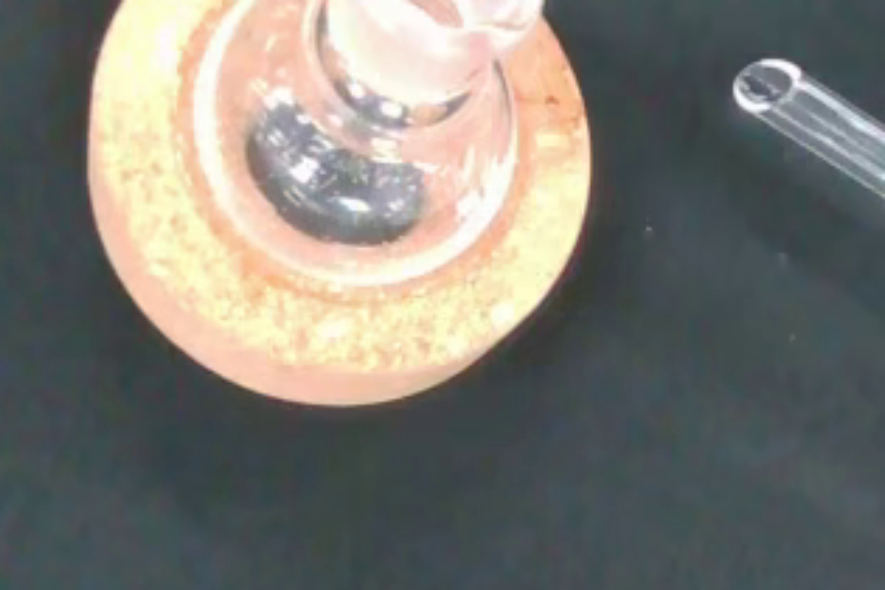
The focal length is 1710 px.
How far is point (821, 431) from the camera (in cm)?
32.8
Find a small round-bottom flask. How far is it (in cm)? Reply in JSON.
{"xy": [344, 147], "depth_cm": 26.2}
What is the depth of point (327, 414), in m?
0.295
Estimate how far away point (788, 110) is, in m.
0.328
